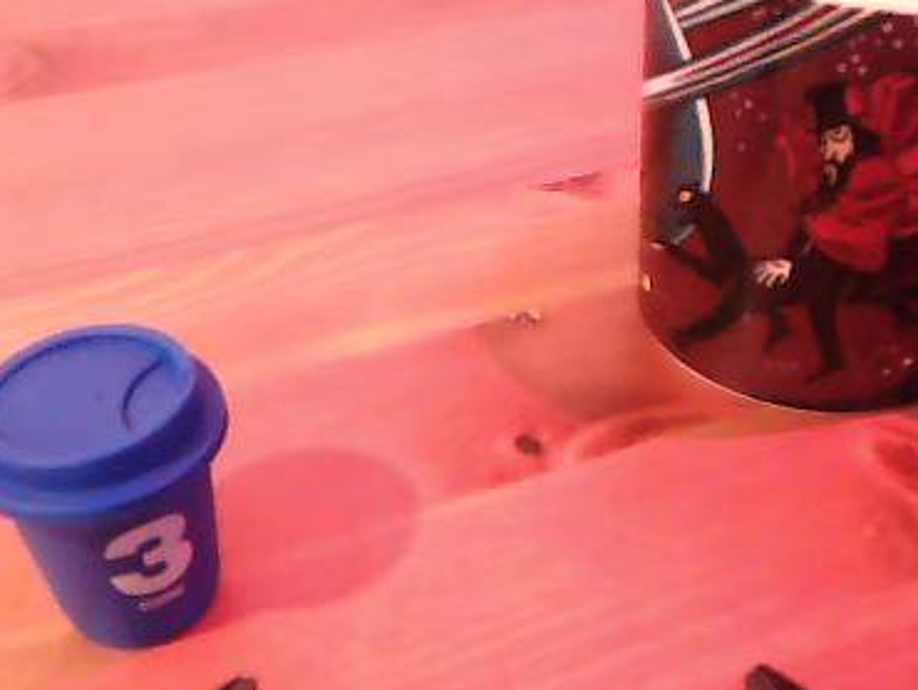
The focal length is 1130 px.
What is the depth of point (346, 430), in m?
0.211
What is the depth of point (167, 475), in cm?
14.8
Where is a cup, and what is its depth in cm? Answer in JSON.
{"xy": [88, 438], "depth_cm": 14.7}
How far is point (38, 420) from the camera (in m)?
0.150
